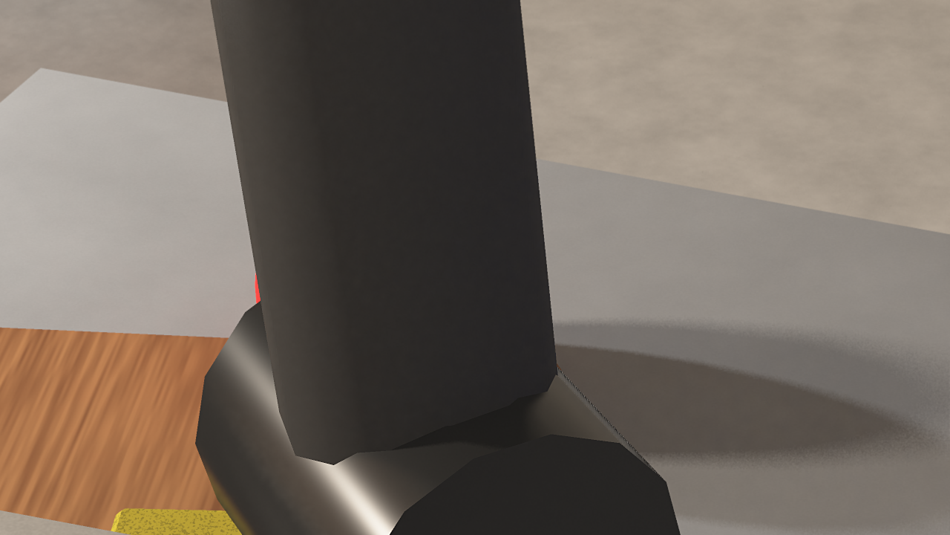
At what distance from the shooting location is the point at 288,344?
2.014 ft

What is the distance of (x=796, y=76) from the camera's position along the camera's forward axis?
247.5cm

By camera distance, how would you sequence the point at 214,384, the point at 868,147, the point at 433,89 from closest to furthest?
1. the point at 433,89
2. the point at 214,384
3. the point at 868,147

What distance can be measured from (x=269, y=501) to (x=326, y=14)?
133 millimetres

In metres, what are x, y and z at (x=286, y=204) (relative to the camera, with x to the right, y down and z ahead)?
(-0.038, -0.013, 0.588)

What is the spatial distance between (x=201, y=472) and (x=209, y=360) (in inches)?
2.49

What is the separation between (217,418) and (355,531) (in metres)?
0.069

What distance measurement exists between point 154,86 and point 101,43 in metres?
0.101

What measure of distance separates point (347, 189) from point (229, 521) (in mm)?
269

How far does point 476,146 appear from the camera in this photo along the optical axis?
58.1 cm

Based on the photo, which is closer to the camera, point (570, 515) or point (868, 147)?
point (570, 515)

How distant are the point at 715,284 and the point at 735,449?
0.097 metres

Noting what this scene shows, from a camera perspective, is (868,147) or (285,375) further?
(868,147)

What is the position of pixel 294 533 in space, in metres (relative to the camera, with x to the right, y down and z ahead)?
(-0.039, 0.058, 0.631)

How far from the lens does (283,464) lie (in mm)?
636

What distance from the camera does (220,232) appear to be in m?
1.021

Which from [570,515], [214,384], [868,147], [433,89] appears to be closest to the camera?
[433,89]

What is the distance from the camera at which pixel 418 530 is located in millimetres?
604

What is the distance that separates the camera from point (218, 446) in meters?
0.666

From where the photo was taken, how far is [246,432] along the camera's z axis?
25.62 inches

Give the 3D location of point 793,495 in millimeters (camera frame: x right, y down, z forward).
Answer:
(97, 69, 878)

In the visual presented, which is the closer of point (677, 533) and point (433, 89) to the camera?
point (433, 89)

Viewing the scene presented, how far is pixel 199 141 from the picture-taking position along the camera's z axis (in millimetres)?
1078
